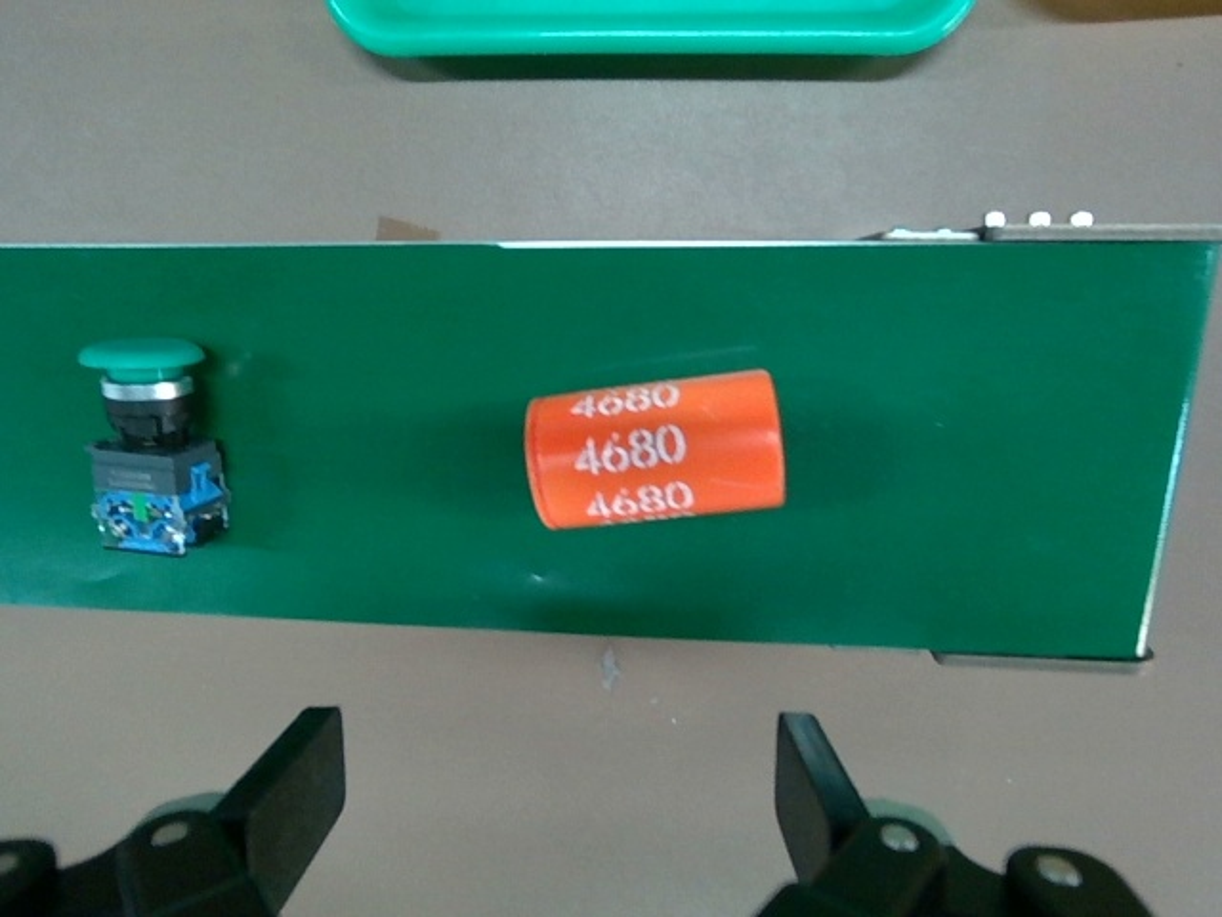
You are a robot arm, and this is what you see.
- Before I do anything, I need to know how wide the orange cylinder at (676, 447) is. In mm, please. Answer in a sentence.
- For the orange cylinder at (676, 447), the width is 41 millimetres.
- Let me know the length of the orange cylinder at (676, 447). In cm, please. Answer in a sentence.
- At full length, the orange cylinder at (676, 447) measures close to 7.5 centimetres.
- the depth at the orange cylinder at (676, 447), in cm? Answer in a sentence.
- Looking through the camera, the orange cylinder at (676, 447) is about 21.8 centimetres away.
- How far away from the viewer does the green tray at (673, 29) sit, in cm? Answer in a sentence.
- In this image, the depth of the green tray at (673, 29) is roughly 28.2 centimetres.
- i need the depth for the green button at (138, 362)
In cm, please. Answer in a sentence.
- The distance from the camera to the green button at (138, 362) is 26.6 centimetres.
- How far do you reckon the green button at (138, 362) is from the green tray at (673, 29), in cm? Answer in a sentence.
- A straight line from the green button at (138, 362) to the green tray at (673, 29) would be 23.5 centimetres long.
